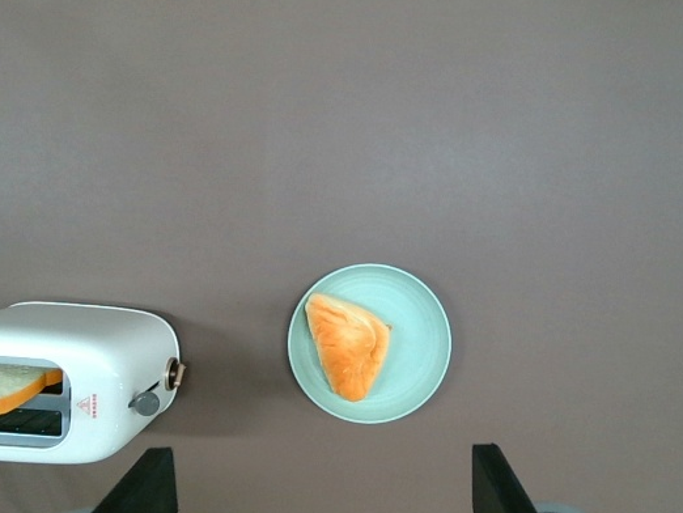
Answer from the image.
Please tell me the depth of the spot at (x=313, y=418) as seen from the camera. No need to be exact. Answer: around 647 millimetres
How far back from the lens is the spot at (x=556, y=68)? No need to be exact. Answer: around 610 millimetres
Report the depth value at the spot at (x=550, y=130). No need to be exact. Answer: around 615 millimetres
